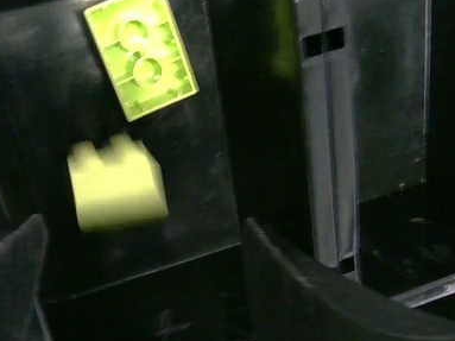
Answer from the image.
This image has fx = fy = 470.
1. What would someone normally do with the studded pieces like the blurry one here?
They are toy bricks, normally snapped together to build things.
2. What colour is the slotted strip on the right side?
Grey
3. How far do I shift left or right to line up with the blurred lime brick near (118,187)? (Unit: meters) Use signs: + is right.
-0.009
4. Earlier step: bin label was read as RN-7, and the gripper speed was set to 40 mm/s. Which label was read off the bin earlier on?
The bin label was read as RN-7.
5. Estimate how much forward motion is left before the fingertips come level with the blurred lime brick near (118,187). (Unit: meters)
0.020
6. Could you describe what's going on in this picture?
Two yellow-green toy bricks are seen against a dark, shiny surface, one showing its hollow underside and the other blurred with studs on top. Dark gripper fingers reach in from the bottom edge. A grey strip with dark slots runs down the right side.
